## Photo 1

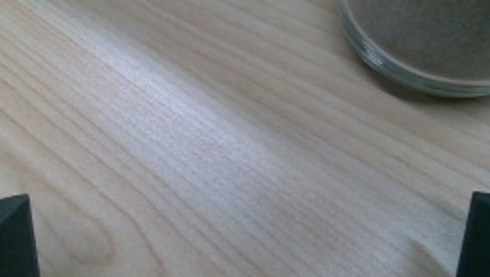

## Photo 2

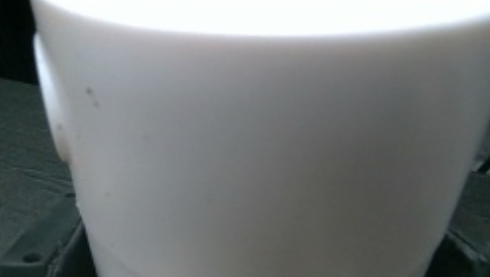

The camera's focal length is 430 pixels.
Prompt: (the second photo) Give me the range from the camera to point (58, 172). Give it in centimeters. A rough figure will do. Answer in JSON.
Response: {"estimate_cm": 26}

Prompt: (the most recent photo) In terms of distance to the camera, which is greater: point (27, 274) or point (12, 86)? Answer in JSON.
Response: {"estimate": "point (12, 86)"}

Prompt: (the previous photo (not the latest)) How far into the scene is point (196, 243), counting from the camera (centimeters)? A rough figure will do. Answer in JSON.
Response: {"estimate_cm": 7}

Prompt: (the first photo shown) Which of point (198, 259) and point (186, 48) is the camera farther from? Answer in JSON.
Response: {"estimate": "point (186, 48)"}

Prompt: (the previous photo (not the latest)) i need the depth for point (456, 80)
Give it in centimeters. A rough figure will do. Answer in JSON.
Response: {"estimate_cm": 9}

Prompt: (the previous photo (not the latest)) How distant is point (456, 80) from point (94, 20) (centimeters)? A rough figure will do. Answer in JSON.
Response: {"estimate_cm": 8}

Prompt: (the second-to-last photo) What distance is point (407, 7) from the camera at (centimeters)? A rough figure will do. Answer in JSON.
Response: {"estimate_cm": 8}

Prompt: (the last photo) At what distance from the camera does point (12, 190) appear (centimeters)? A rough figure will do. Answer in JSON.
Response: {"estimate_cm": 24}

